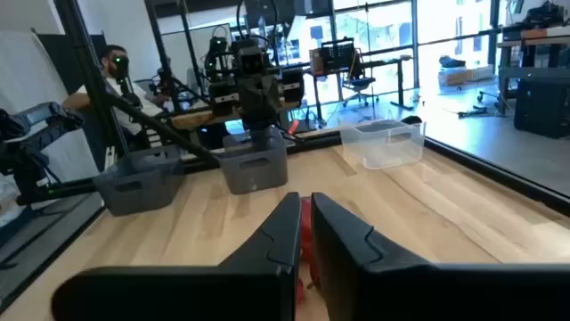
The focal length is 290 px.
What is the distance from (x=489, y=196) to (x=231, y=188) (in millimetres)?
440

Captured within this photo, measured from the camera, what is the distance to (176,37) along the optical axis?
8.383 feet

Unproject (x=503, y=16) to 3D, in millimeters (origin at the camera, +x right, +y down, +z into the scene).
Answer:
(2631, -1738, 3453)

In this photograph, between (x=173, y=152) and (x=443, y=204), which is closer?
(x=443, y=204)

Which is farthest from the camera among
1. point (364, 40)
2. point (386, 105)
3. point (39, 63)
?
point (386, 105)

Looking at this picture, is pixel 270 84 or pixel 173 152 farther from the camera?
pixel 173 152

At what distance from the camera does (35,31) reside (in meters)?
2.72

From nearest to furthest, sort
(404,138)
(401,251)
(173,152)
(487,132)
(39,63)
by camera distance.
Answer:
(401,251)
(404,138)
(173,152)
(39,63)
(487,132)

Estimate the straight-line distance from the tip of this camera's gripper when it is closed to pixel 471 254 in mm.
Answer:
312

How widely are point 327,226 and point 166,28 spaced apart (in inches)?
114.11

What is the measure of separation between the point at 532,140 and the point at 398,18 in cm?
213.2

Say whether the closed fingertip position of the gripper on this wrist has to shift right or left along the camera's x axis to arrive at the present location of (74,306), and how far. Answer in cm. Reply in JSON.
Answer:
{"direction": "left", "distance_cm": 3.7}

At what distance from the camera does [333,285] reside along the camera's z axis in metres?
0.08

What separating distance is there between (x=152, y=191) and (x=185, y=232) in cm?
14.6

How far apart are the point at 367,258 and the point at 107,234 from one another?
576 mm

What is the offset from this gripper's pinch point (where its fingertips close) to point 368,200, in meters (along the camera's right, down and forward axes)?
(0.128, 0.047, 0.374)

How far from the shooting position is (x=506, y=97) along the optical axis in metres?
3.42

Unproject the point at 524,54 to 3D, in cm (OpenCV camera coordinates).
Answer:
(260.6, -115.7, 312.7)

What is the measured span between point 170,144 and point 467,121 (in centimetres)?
372.5

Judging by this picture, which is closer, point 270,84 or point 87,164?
point 270,84

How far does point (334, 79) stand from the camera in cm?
389.7

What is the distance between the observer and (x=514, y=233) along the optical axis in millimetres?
350

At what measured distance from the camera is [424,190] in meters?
0.48

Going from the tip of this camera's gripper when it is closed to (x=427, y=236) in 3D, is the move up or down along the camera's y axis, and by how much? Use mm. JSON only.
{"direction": "down", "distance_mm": 79}

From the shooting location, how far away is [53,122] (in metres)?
0.81

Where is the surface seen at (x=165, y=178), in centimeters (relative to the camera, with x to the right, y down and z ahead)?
(-24.1, 3.6, 57.9)

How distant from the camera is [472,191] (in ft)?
1.49
